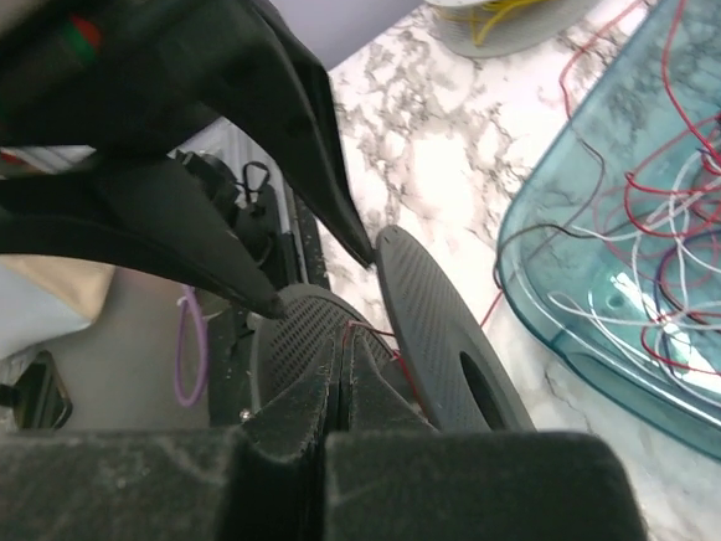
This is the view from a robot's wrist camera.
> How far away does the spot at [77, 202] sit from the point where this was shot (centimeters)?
13.1 cm.
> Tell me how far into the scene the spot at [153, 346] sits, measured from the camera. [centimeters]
58.4 cm.
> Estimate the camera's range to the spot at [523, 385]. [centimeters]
33.2 cm.
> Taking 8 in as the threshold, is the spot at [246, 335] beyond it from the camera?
Yes.
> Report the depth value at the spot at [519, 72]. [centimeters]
47.7 cm.
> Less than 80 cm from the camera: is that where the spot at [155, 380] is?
Yes.
